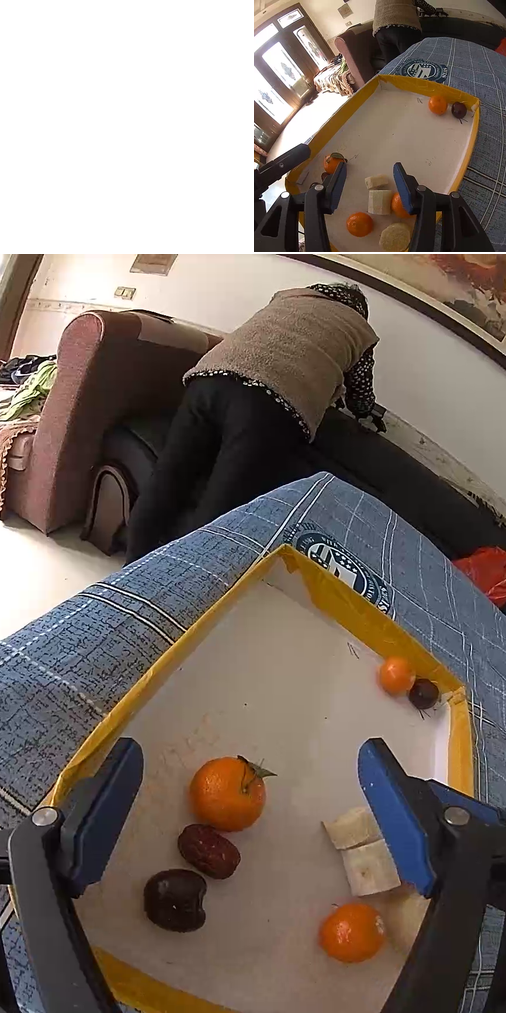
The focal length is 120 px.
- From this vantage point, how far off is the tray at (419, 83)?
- around 21.9 centimeters
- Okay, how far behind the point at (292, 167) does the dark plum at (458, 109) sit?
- around 7.6 centimeters
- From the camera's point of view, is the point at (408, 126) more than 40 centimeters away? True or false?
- false
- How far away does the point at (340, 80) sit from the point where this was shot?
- around 160.0 centimeters
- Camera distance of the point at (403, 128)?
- around 20.5 centimeters
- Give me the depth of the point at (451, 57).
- around 31.3 centimeters
